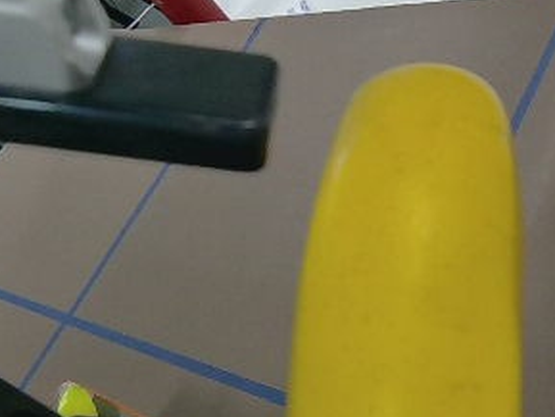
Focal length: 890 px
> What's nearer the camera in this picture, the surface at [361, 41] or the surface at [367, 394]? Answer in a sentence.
Comparing the surface at [361, 41] and the surface at [367, 394], the smaller distance from the camera belongs to the surface at [367, 394].
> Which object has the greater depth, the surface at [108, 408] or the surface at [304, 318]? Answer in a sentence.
For the surface at [108, 408] versus the surface at [304, 318], the deeper object is the surface at [108, 408].
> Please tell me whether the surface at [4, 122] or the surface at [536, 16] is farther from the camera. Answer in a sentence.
Looking at the surface at [4, 122] and the surface at [536, 16], the one further back is the surface at [536, 16].
